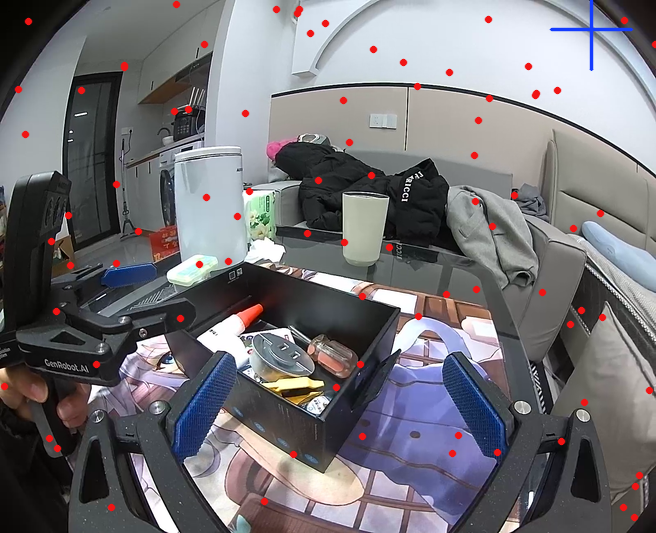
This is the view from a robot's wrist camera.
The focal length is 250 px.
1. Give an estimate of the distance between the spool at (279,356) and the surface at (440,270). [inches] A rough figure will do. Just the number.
15
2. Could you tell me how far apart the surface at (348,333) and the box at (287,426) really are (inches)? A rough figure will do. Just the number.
5
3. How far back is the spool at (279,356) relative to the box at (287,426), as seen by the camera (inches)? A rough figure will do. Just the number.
3
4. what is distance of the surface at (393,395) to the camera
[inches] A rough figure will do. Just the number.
8
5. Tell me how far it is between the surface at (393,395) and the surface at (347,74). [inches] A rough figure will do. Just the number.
72
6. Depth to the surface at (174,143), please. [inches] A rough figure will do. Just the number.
54
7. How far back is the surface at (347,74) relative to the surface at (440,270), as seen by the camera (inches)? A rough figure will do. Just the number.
30
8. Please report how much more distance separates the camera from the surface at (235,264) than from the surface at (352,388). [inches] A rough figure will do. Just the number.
12
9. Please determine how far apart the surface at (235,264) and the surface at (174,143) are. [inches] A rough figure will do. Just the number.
69
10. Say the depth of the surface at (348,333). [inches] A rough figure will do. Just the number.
9
